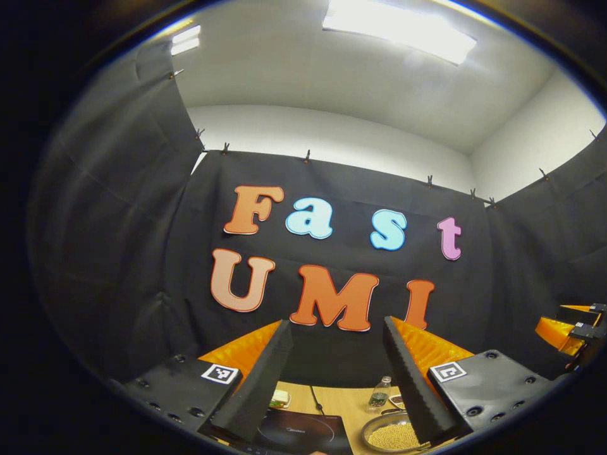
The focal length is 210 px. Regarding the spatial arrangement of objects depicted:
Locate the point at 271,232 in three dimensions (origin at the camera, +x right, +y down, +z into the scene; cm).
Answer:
(-14.7, 2.4, 91.7)

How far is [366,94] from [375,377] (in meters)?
2.69

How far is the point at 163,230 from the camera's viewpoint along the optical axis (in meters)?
0.86

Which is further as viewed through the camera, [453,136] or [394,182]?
[453,136]

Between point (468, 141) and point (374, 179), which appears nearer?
point (374, 179)

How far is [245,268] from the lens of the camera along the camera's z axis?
84.7cm

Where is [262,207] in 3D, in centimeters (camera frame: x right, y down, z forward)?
(-20.1, -11.0, 97.4)

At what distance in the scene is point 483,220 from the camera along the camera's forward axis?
827 millimetres

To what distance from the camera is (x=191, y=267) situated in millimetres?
865

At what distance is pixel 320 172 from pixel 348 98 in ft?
5.30

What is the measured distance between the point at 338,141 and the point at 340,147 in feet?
0.32

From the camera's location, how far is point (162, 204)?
0.86 metres

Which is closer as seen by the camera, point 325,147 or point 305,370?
point 305,370

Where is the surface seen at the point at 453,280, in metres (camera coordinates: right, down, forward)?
(0.688, 0.288, 0.725)

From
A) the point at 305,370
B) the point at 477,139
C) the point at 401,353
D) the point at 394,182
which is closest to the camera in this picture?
the point at 401,353

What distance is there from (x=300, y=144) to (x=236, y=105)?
4.732 feet

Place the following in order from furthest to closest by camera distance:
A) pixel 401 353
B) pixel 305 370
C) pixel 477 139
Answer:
pixel 477 139 → pixel 305 370 → pixel 401 353

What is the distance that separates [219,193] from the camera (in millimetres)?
1031

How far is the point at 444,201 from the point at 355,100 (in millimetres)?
1795

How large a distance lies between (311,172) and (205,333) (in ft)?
3.53

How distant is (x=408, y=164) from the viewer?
6.057 feet

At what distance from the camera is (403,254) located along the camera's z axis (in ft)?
2.67

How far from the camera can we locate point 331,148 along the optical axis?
75.95 inches
